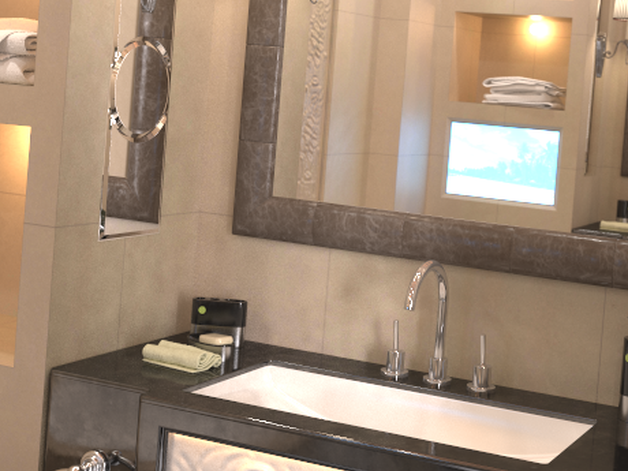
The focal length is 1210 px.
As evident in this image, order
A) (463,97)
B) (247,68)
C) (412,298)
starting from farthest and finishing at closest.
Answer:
1. (247,68)
2. (463,97)
3. (412,298)

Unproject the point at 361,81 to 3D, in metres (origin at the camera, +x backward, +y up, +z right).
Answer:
(-2.66, 0.34, 0.10)

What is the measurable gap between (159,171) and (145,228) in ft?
0.43

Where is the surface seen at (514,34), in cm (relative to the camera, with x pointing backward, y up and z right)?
(-248, 42, 42)

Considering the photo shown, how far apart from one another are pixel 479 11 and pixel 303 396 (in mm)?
905

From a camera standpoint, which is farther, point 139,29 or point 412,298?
point 139,29

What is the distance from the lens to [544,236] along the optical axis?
2.48 meters

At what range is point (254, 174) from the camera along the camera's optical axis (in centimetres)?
279

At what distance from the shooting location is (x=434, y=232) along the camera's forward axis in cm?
259

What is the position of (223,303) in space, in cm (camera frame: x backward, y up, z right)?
(-277, -15, -20)

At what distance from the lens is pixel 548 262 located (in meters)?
2.47

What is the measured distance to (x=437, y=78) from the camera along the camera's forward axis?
2574 mm

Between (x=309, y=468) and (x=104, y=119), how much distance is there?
2.80 ft

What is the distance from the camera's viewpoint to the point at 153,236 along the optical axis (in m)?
2.77

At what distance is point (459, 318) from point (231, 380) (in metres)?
0.50

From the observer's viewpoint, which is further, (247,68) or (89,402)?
(247,68)

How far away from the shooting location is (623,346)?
2.45 meters

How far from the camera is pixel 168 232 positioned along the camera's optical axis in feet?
9.26

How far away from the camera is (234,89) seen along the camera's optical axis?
2845mm

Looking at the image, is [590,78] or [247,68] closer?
[590,78]

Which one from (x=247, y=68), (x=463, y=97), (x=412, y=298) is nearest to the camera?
(x=412, y=298)

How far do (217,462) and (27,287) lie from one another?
0.55 meters

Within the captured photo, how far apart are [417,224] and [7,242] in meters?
1.05
